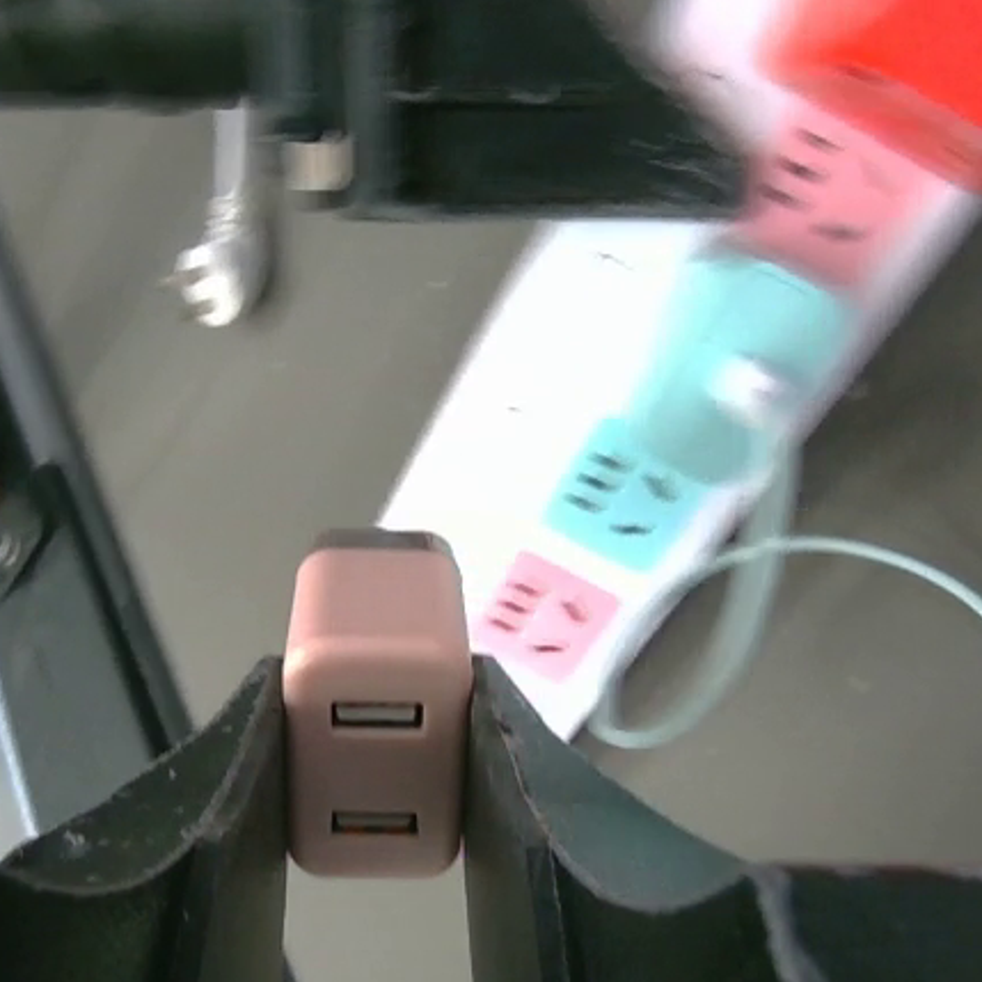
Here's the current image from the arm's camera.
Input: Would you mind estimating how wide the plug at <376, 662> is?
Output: Best guess: 2.4 centimeters.
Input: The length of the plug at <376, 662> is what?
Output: 5.3 centimeters.
